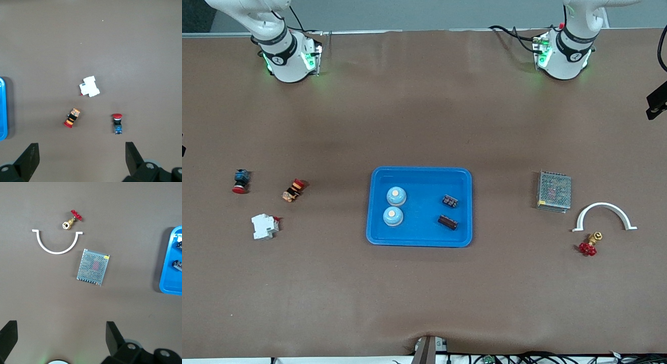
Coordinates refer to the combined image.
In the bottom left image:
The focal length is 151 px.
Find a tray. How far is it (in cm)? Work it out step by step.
Pixel: (170, 283)
Edges: (176, 226), (176, 294)
Apparent size = 294 - 226 = 68 px
Real size ≈ 26.3 cm
Distance = focal length · real size / apparent size = 151 · 26.3 / 68 = 58.4 cm
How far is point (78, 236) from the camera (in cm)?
60.4
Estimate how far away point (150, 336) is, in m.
0.66
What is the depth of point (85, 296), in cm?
64.6
